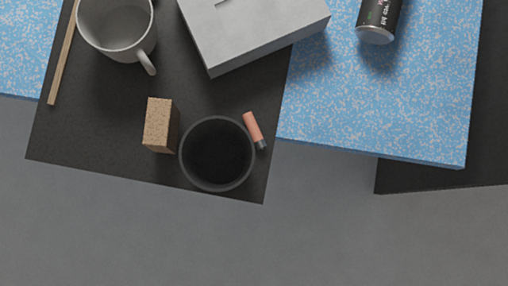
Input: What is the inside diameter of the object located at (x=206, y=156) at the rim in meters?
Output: about 0.08 m
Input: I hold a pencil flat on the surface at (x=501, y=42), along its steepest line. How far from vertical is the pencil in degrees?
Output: about 0°
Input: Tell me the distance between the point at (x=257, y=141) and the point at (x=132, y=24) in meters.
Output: about 0.23 m
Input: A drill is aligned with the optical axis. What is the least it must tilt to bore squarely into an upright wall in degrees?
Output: about 83°
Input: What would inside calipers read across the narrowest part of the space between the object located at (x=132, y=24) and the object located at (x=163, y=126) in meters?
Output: about 0.04 m
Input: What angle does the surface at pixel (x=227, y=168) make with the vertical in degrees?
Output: about 90°
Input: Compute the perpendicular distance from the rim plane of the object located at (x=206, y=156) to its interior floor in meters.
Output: about 0.09 m
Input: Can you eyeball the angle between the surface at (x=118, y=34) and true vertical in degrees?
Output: about 90°
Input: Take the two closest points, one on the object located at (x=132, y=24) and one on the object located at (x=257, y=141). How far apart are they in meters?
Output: about 0.12 m
